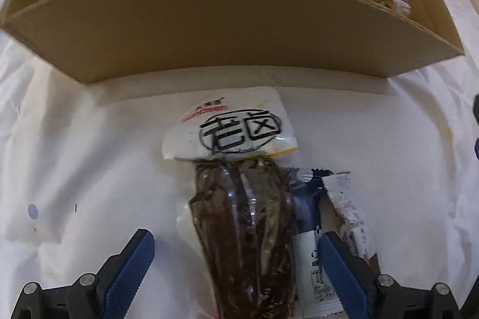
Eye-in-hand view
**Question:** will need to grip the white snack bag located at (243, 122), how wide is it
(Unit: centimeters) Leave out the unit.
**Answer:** 6.3

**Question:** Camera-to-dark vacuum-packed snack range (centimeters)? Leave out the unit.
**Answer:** 9.6

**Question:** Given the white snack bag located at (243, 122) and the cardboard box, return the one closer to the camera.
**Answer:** cardboard box

